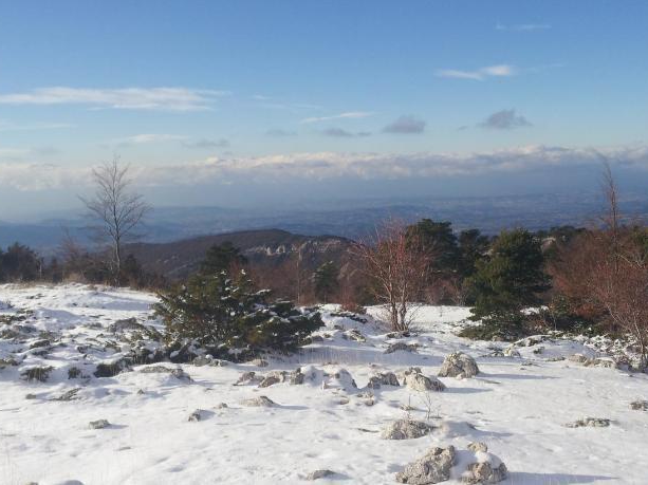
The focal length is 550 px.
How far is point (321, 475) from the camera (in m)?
5.148
